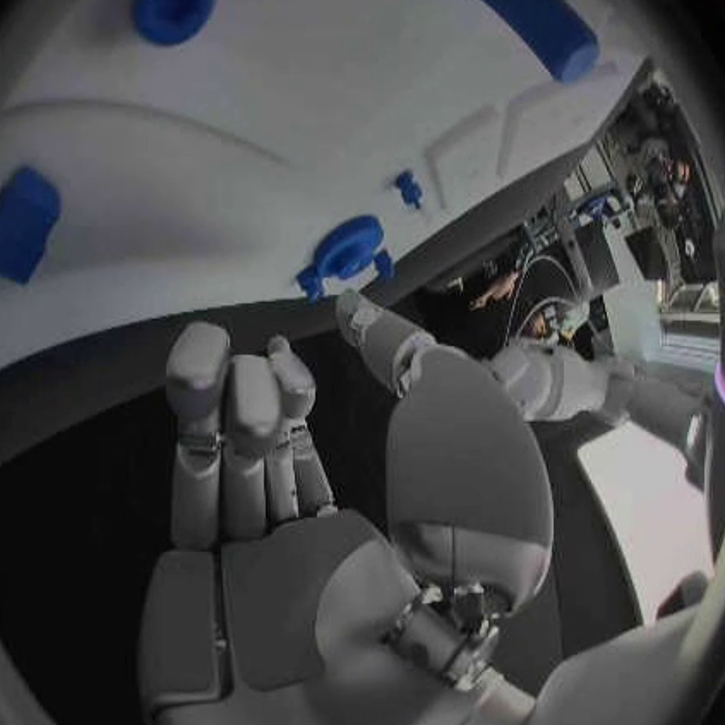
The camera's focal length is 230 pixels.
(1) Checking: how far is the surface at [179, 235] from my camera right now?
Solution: 3.1 inches
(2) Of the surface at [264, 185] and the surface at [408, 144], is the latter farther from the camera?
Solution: Yes
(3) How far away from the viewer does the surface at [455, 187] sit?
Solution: 7.0 inches
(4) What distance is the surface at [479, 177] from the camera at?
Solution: 6.9 inches
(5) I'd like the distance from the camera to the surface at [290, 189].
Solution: 4.0 inches
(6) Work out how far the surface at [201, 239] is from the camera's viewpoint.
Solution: 3.6 inches
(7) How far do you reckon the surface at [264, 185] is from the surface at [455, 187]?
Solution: 6.5 inches
